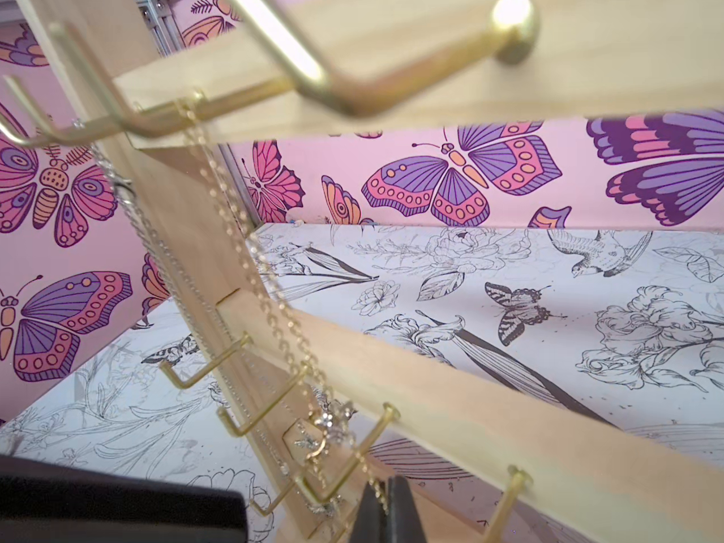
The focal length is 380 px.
In this photo, of the surface at <100, 313> and the surface at <356, 387>, the one closer to the camera is the surface at <356, 387>.
In this photo, of the surface at <577, 216> and the surface at <510, 356>, the one closer to the camera is the surface at <510, 356>.
In this photo, of the surface at <581, 221> and the surface at <175, 27>, the one closer to the camera is the surface at <581, 221>.
